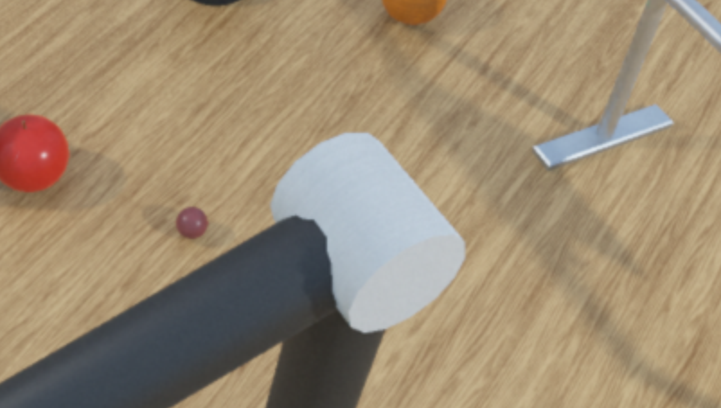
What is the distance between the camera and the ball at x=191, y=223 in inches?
Estimated at 41.7 inches.

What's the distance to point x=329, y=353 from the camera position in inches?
Point x=329, y=353 sits about 23.3 inches away.

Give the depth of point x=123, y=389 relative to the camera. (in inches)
It's 20.2 inches away.

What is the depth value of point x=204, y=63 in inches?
It's roughly 48.7 inches from the lens.

